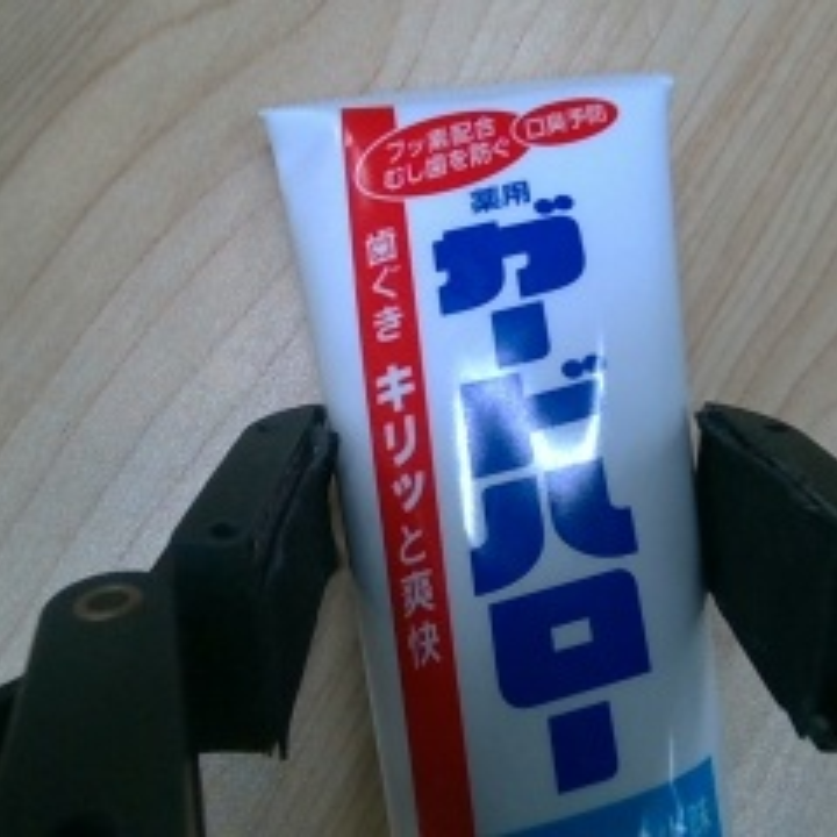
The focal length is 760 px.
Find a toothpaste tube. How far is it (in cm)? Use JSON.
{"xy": [479, 204], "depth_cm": 9.7}
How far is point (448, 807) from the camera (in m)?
0.078
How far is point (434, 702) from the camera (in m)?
0.079
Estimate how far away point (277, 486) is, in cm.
7.6
